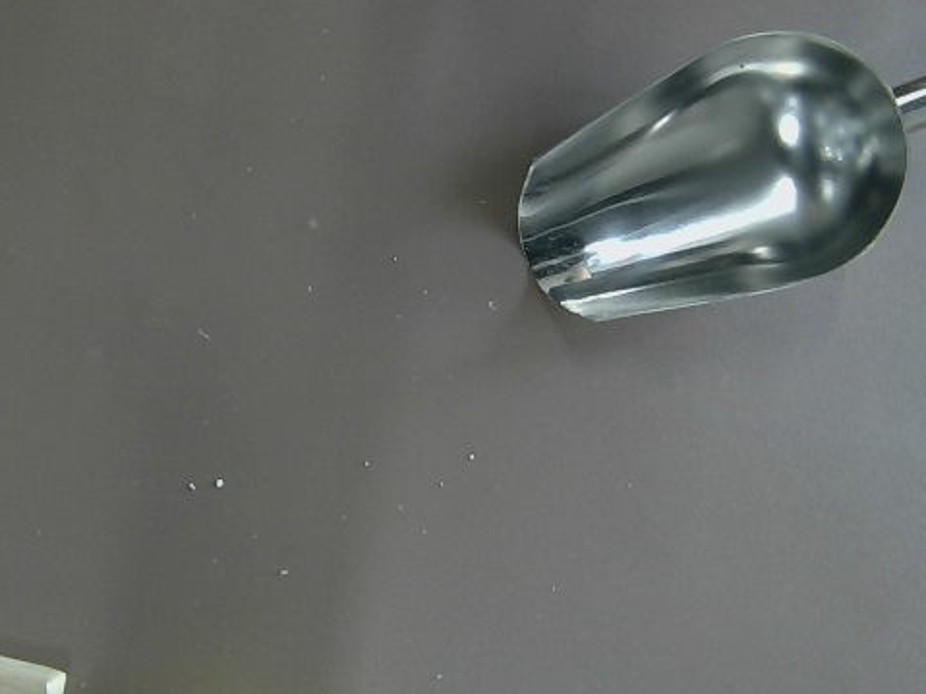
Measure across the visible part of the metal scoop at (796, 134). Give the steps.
Actual size ≈ 9.4 cm
Edge pixels: (748, 37), (857, 255)
Size in the image = √((857 − 748)² + (255 − 37)²) = 244 px
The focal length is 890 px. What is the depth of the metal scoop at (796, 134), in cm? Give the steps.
Distance = focal length × actual size ÷ size in the image = 890 × 9.4 ÷ 244 = 34.3 cm
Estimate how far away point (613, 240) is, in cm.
35.5
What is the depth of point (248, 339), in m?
0.367
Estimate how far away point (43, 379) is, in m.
0.364
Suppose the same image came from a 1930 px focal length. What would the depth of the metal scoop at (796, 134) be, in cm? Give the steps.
Distance = focal length × actual size ÷ size in the image = 1930 × 9.4 ÷ 244 = 74.4 cm
